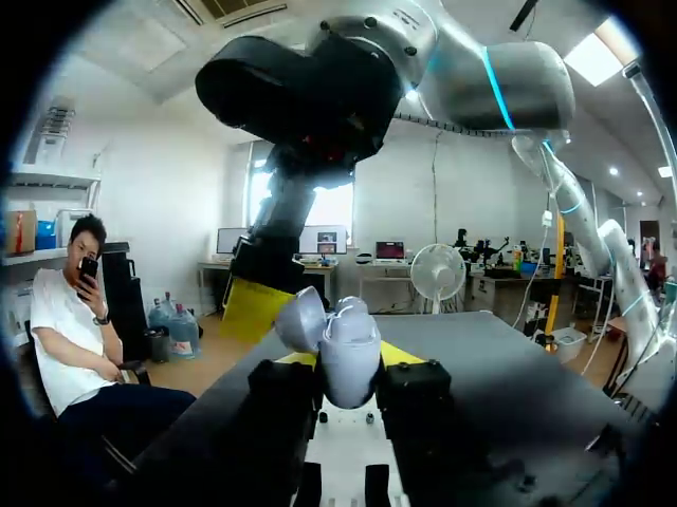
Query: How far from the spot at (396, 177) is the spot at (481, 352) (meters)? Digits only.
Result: 2.70
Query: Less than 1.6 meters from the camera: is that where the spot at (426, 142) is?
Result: No
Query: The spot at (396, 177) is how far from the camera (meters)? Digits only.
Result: 2.75
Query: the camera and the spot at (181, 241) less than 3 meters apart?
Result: Yes
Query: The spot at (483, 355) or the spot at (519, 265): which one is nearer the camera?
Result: spot at (483, 355)
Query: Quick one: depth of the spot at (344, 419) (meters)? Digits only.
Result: 0.23
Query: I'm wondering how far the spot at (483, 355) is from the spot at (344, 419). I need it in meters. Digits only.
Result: 0.33
